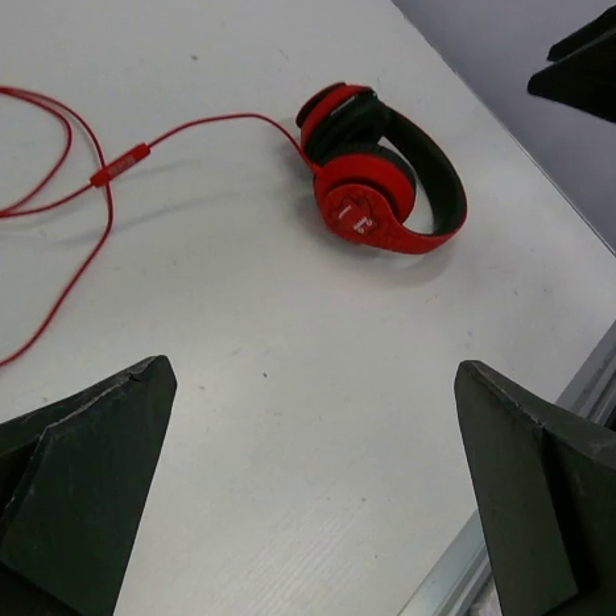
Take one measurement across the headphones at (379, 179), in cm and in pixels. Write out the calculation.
Real size: about 17.2 cm
Opposite edges: (320, 91), (427, 251)
Size in the image = sqrt((427 - 320)^2 + (251 - 91)^2) = 192 px
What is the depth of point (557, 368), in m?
0.532
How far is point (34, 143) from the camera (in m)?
0.380
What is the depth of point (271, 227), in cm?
44.7
